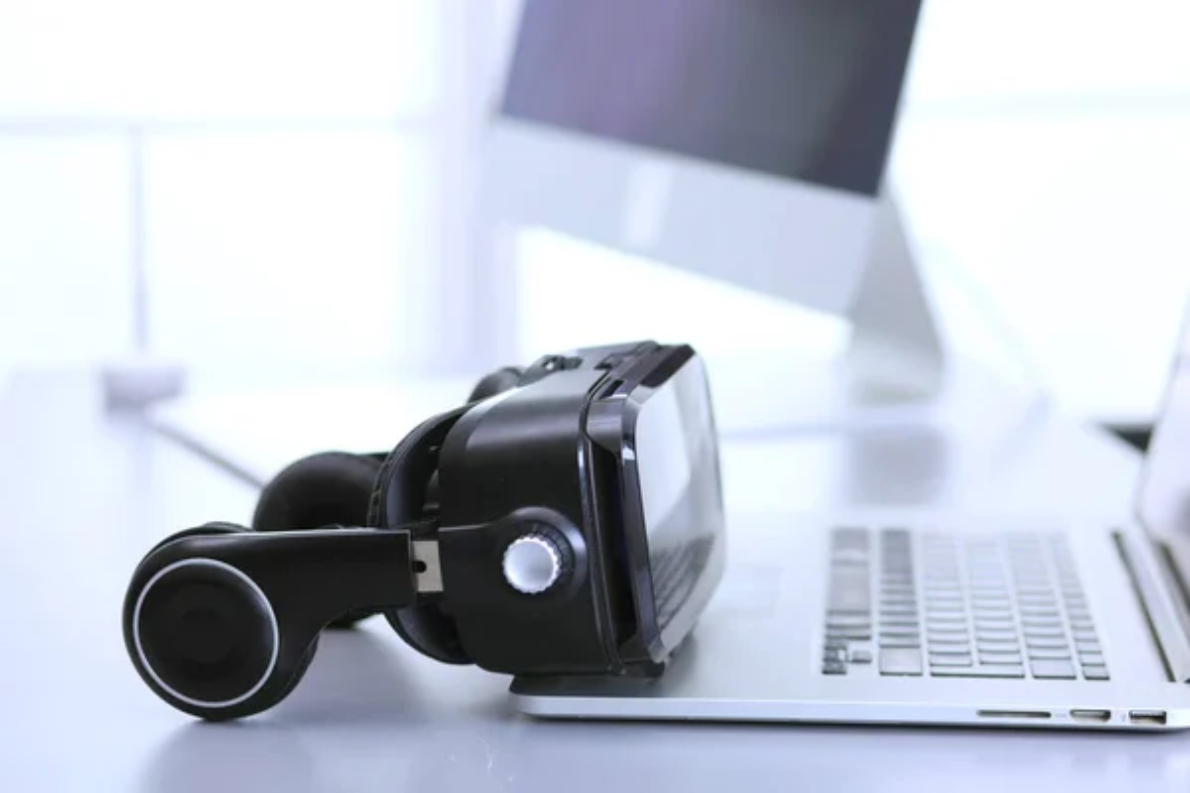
[request] Is the headphone ear cup at (320, 498)'s width bigger than 0.12 m? Write 1 for yes and 0 for no.
[reply] 0
[request] how long the virtual reality headset is in m? Digits only.
[reply] 0.215
[request] Can you measure the laptop key at (978, 671) to the headphone ear cup at (320, 498) in m? Digits only.
[reply] 0.265
[request] Length of the laptop key at (978, 671) (longest side) in m? Digits only.
[reply] 0.033
[request] Checking: how far is the laptop key at (978, 671) from my camera right now in m? Digits only.
[reply] 0.993
